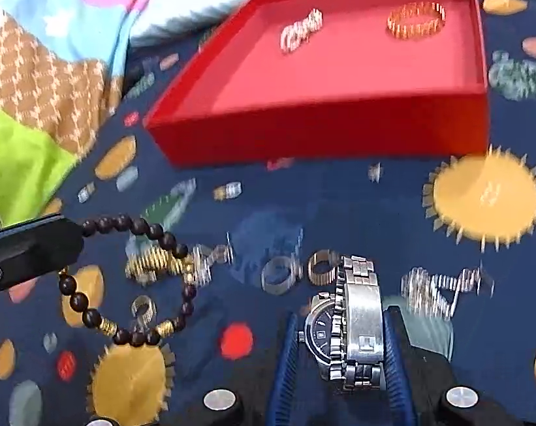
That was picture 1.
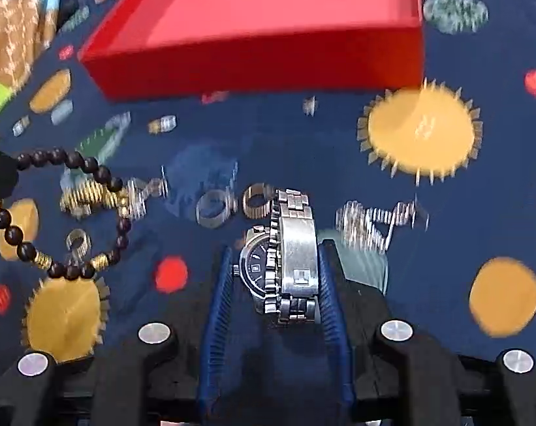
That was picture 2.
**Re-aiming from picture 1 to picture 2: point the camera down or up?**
Down.

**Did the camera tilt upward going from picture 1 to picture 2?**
No.

